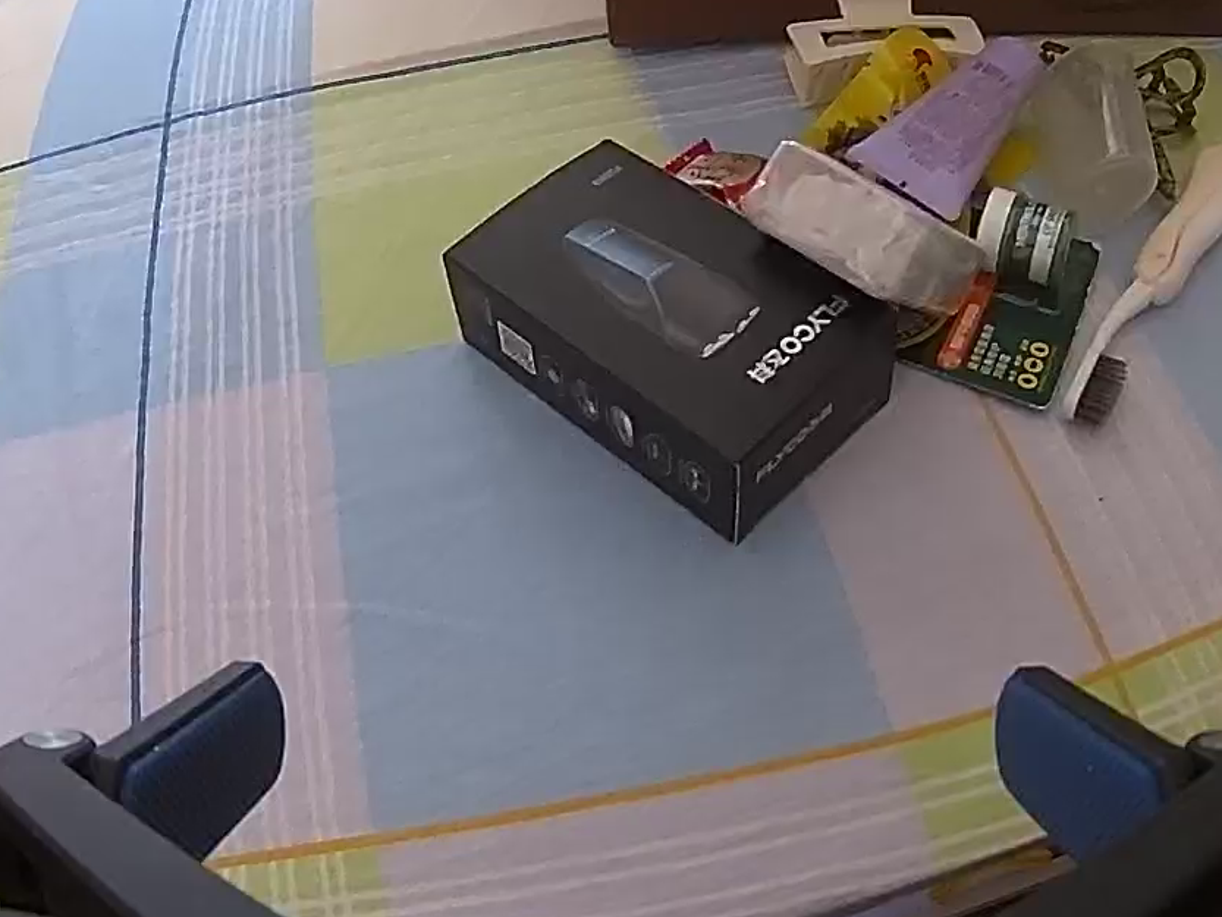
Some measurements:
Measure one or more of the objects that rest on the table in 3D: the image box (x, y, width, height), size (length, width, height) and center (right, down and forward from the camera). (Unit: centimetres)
black product box: [444, 142, 451, 399], [13.1, 8.3, 4.5], [1.8, -3.8, 35.7] cm

